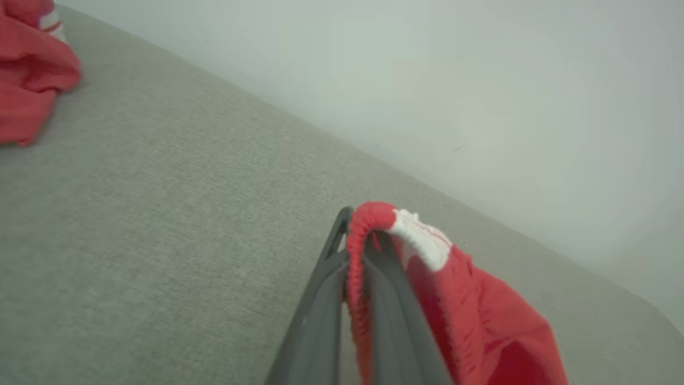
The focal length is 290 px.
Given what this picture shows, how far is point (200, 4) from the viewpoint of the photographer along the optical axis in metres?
0.415

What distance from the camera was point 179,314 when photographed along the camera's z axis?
138 mm

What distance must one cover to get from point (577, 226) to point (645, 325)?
0.199 m

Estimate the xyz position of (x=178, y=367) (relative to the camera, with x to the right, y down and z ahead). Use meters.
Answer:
(-0.074, 0.079, 0.124)

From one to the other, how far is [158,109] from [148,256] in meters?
0.136

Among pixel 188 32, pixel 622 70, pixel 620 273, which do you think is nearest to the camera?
pixel 622 70

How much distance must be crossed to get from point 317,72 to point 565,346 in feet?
1.477

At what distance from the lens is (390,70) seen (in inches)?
16.36

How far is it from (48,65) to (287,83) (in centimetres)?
30.5

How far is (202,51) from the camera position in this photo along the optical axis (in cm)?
45.5

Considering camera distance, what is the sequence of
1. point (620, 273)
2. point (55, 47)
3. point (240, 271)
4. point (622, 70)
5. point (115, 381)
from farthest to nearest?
point (620, 273), point (622, 70), point (55, 47), point (240, 271), point (115, 381)

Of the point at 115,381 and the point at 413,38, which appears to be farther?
the point at 413,38

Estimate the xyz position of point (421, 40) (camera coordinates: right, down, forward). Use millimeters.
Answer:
(108, -206, 384)

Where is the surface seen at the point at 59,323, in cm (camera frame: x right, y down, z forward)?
(-12.3, 5.7, 11.8)

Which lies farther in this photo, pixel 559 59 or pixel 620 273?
pixel 620 273

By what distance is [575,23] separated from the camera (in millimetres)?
335

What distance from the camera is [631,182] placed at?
430 mm

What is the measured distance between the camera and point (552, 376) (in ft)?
0.290

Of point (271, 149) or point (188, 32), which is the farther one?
point (188, 32)

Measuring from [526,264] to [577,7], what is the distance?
318 millimetres

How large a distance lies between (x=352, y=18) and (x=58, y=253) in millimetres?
395

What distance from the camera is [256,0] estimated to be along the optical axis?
0.399 meters

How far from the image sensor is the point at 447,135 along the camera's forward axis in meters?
0.452
